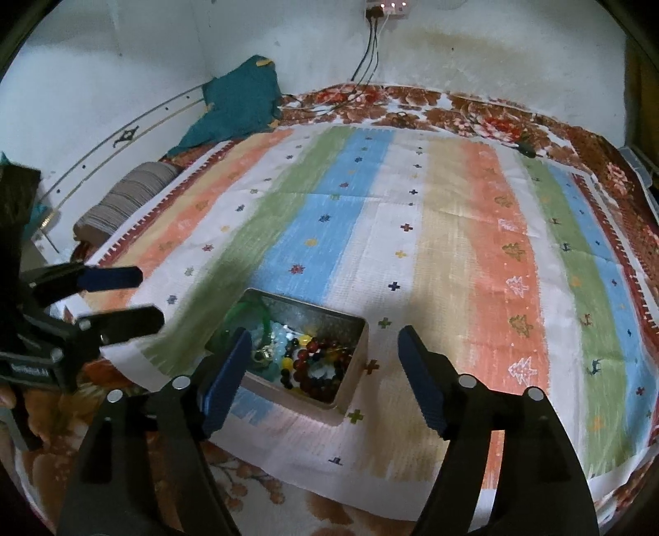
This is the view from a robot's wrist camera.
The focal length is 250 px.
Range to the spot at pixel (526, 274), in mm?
303 millimeters
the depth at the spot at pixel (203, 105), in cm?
100.7 centimeters
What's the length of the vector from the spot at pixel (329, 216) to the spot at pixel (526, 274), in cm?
34.8 centimeters
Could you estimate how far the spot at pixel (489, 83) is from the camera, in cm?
63.6 centimeters
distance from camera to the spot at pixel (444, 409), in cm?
6.6 centimeters
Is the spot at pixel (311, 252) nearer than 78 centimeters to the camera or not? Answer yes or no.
yes
